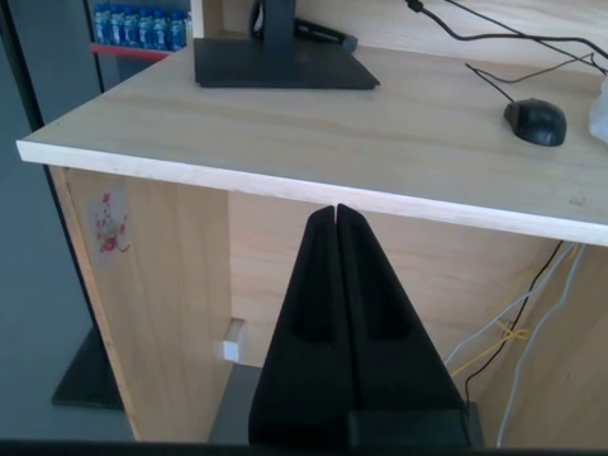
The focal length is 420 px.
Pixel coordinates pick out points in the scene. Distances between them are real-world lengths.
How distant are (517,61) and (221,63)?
466 millimetres

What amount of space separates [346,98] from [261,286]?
1.963 ft

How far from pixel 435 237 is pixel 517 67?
0.335 meters

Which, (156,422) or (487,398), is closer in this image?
(156,422)

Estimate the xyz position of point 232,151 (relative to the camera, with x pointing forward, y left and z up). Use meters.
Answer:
(0.328, 0.058, 0.061)

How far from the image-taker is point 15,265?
135.0 cm

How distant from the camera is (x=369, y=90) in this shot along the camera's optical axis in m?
0.465

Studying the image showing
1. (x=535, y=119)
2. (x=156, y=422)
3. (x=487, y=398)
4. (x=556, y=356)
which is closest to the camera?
(x=535, y=119)

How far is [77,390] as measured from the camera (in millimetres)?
1012

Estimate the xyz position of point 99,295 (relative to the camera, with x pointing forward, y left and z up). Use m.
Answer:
(0.413, 0.210, -0.069)

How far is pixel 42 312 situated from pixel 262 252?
0.817 meters

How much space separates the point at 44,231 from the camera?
1455mm

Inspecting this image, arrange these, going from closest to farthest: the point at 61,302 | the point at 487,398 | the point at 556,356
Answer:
the point at 556,356 < the point at 487,398 < the point at 61,302

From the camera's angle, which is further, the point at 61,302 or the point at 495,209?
the point at 61,302

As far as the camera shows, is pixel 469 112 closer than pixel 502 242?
Yes

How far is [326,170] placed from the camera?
316mm

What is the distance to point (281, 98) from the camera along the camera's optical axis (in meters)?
0.421

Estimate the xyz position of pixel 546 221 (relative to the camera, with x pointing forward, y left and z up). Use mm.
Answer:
(289, -171, 5)

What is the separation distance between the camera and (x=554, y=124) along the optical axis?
1.289ft

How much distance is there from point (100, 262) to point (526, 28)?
69.1 cm

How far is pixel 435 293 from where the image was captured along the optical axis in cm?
90.9

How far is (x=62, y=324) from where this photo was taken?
1203mm

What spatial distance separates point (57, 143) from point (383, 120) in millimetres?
286
